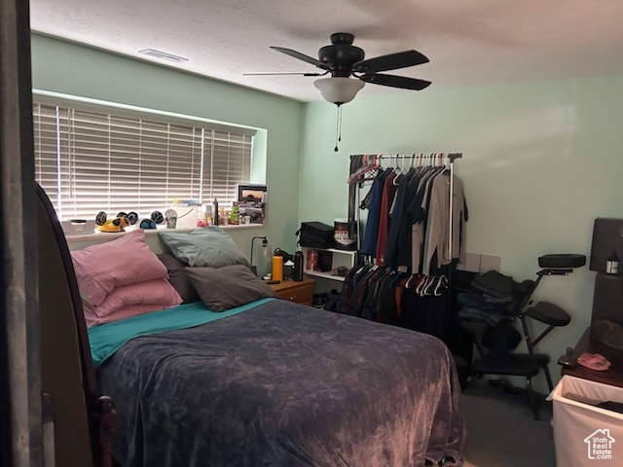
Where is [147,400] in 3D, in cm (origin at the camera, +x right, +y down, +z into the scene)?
(-76, 78, 213)

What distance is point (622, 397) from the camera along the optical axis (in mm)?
2301

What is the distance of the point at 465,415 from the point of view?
3.18 m

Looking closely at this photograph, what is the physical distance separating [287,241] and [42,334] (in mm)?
4132

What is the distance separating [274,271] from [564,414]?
8.83 ft

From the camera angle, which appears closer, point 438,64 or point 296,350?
point 296,350

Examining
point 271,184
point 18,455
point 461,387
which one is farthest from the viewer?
point 271,184

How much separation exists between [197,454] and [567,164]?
3120 mm

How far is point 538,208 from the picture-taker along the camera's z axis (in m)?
3.50

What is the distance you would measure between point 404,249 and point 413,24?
5.71ft

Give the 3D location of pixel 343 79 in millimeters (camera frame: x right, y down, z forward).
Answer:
(167, -813, 2410)

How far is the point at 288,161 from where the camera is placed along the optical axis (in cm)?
476

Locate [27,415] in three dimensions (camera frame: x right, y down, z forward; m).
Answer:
(-0.24, 0.15, 0.39)

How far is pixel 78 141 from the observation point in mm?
3305

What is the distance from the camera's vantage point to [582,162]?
130 inches

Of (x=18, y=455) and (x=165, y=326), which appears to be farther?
(x=165, y=326)

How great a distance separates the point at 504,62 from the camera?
2.96m

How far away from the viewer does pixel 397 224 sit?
361 cm

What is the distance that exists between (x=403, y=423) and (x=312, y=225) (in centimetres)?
255

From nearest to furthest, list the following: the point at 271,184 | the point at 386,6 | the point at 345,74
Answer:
the point at 386,6
the point at 345,74
the point at 271,184

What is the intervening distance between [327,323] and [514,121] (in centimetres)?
218

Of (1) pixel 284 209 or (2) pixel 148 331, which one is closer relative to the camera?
(2) pixel 148 331

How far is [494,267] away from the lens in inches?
146
